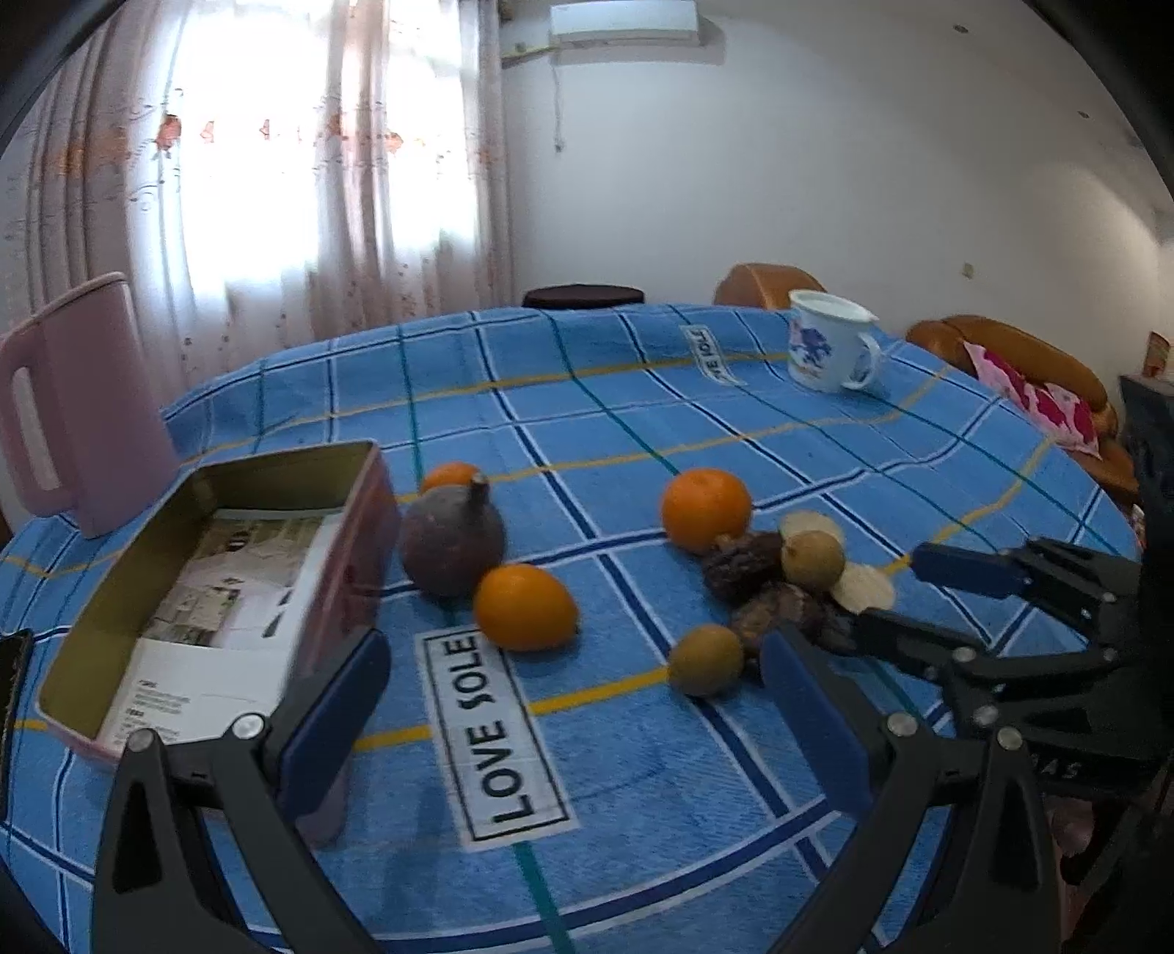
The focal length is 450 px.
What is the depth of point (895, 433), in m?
0.347
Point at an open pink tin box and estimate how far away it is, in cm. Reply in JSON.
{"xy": [220, 580], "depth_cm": 19.7}
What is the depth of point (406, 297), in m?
1.530
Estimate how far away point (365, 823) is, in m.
0.108
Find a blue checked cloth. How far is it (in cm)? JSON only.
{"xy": [661, 771], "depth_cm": 12.8}
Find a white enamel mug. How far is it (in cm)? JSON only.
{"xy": [830, 342], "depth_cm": 39.4}
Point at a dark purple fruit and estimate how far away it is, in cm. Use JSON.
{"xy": [452, 544], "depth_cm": 17.7}
